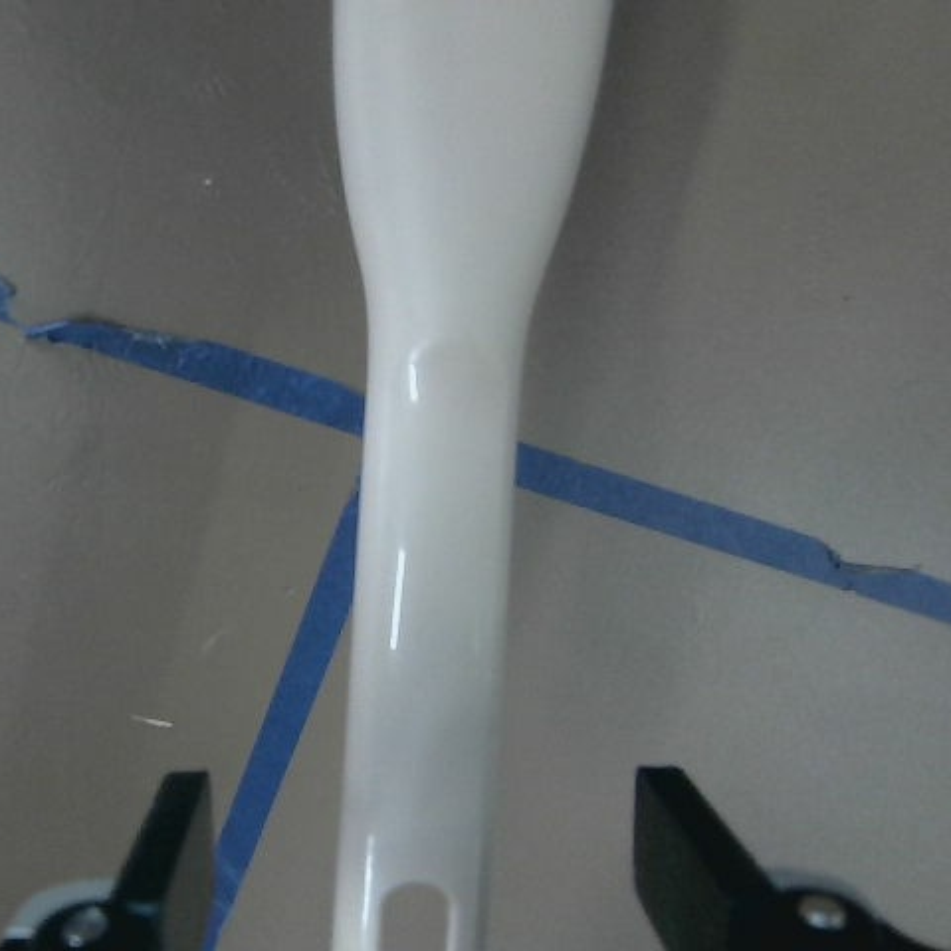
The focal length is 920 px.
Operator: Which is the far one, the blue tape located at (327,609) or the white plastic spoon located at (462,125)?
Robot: the blue tape
